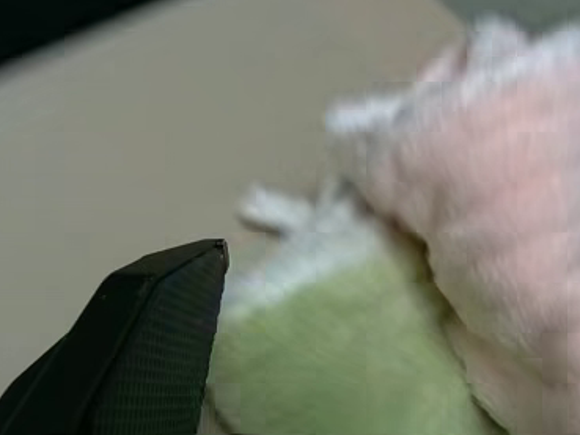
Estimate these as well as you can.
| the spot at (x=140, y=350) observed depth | 7.4 cm |
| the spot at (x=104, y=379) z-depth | 6.7 cm |
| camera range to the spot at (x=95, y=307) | 7.6 cm |
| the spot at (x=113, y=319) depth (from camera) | 7.4 cm |
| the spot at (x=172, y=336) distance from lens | 8.3 cm |
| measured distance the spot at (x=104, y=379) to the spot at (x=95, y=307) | 1.2 cm |
